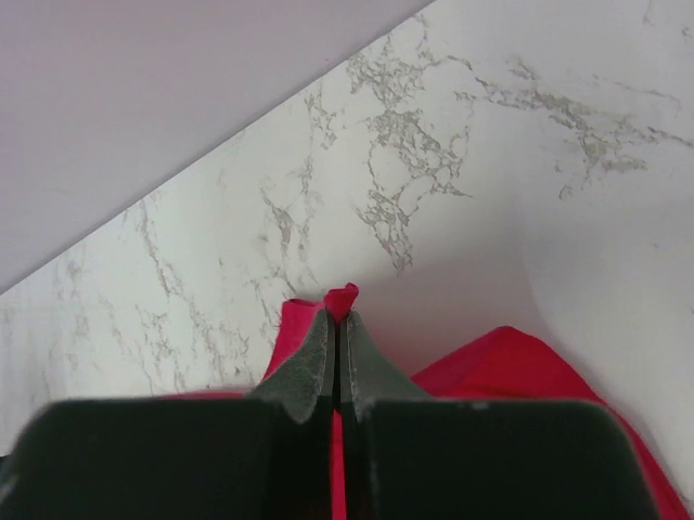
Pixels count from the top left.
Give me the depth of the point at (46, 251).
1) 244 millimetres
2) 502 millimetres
2) 502 millimetres

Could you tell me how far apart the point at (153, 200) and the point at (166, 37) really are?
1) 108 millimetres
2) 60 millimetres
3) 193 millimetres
3) 193 millimetres

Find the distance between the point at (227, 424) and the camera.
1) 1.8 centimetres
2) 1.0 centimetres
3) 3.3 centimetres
3) 3.3 centimetres

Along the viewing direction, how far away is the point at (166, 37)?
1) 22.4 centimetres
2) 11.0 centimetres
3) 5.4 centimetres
1) 22.4 centimetres

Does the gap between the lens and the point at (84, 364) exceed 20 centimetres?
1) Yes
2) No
1) Yes

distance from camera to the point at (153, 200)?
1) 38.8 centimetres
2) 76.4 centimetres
1) 38.8 centimetres

